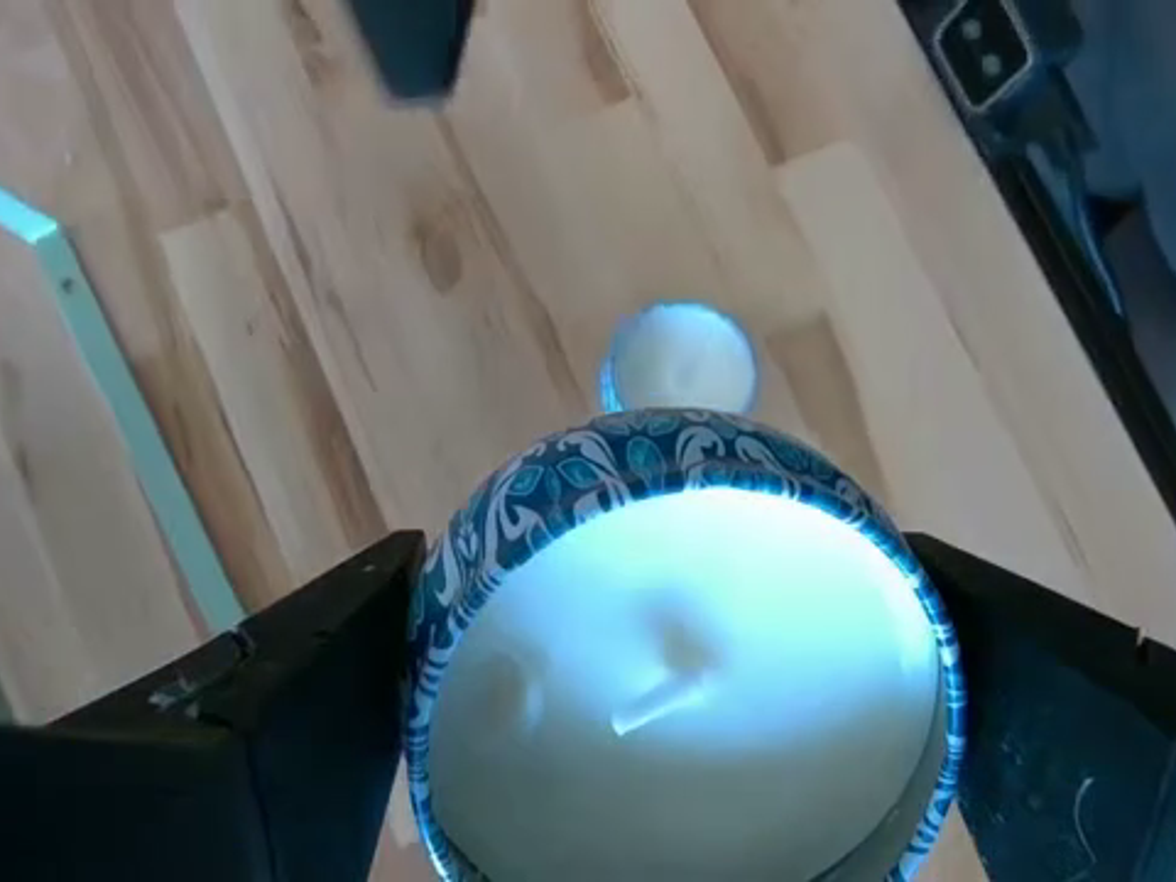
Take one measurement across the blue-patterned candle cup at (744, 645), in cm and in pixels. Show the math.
Physical span ≈ 5.8 cm
Endpoints: (410, 645), (954, 645)
Apparent span = 954 - 410 = 544 px
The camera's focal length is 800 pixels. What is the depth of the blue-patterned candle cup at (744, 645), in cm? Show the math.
Distance = focal length × physical span / apparent span = 800 × 5.8 / 544 = 8.5 cm
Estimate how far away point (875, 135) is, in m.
0.368
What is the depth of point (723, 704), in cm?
8.9
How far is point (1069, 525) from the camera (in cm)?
34.5
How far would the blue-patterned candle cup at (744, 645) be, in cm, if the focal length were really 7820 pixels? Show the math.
Distance = focal length × physical span / apparent span = 7820 × 5.8 / 544 = 83.4 cm
